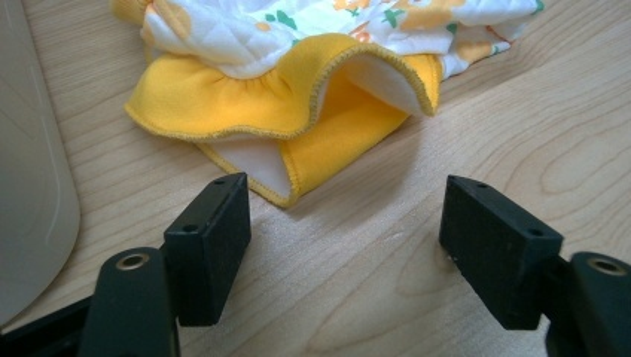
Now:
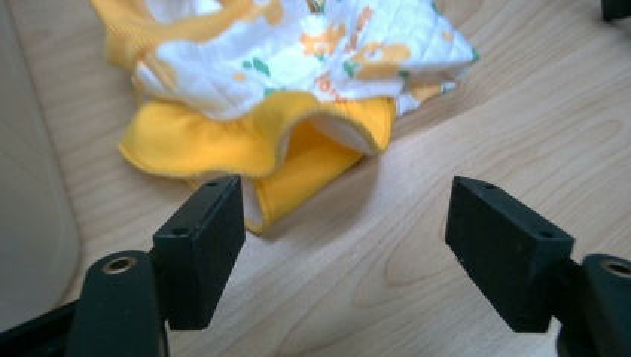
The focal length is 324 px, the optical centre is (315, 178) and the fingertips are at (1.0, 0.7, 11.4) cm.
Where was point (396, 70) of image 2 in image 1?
[447, 19]
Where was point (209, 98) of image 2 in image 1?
[228, 50]
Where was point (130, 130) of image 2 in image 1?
[138, 87]
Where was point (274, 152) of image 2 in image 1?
[308, 105]
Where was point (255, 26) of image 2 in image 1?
out of view
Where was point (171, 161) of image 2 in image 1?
[185, 122]
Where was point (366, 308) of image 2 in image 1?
[413, 297]
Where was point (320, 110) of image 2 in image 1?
[368, 48]
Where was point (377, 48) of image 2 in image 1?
out of view
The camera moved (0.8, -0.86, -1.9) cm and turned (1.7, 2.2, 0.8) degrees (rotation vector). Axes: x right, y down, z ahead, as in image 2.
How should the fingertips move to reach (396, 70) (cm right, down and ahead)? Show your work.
In image 1: (447, 19)
Lens distortion: small
Corrected for the turn = (447, 19) rotated by (-1.7, -2.2, -0.8) degrees = (429, 31)
Parallax in y = 31 - 70 = -39 px
Pixels from centre = 31 - 178 = -147 px
Depth = (focal length * move down - pixels from centre * move ahead) / parallax = (324 * (-0.86) - (-147) * (-1.9)) / (-39) = (-278.64 - 279.3) / (-39) = -557.94 / (-39) = 14.3 cm
Right of the camera = (x - centre x) * depth / focal length = (396 - 315) * 14.3 / 324 = 3.6 cm
Down from the camera = (y - centre y) * depth / focal length = (70 - 178) * 14.3 / 324 = -4.8 cm
Offset = (right, down, depth) - fingertips = (3.6, -4.8, 14.3) - (1.0, 0.7, 11.4) = (2.6, -5.5, 2.9) cm
Between the fingers? no
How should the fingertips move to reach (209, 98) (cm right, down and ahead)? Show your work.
In image 1: (228, 50)
Lens distortion: small
Corrected for the turn = (228, 50) rotated by (-1.7, -2.2, -0.8) degrees = (214, 61)
Parallax in y = 61 - 98 = -37 px
Pixels from centre = 61 - 178 = -117 px
Depth = (focal length * move down - pixels from centre * move ahead) / parallax = (324 * (-0.86) - (-117) * (-1.9)) / (-37) = (-278.64 - 222.3) / (-37) = -500.94 / (-37) = 13.5 cm
Right of the camera = (x - centre x) * depth / focal length = (209 - 315) * 13.5 / 324 = -4.4 cm
Down from the camera = (y - centre y) * depth / focal length = (98 - 178) * 13.5 / 324 = -3.3 cm
Offset = (right, down, depth) - fingertips = (-4.4, -3.3, 13.5) - (1.0, 0.7, 11.4) = (-5.4, -4.0, 2.1) cm
Between the fingers? no
